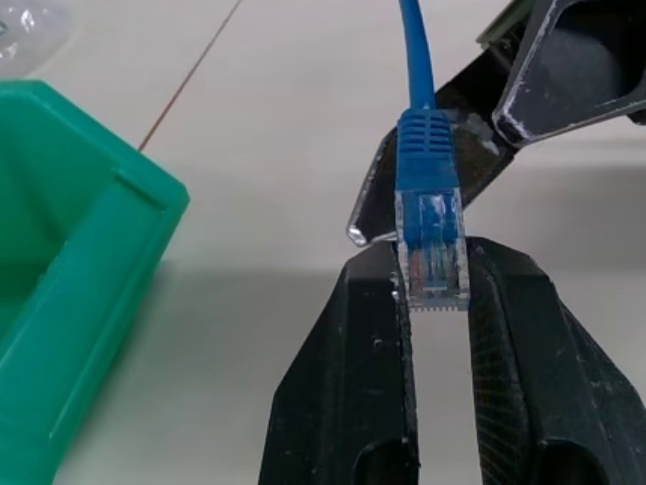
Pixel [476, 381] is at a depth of 3.1 in.
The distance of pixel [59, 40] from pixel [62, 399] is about 14.0 in.
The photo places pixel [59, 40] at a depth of 17.5 in.
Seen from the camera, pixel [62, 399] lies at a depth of 6.7 in.
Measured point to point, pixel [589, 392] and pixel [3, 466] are 5.6 in apart.
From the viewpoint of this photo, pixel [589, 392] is 2.4 in away.
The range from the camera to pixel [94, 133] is 8.1 in.
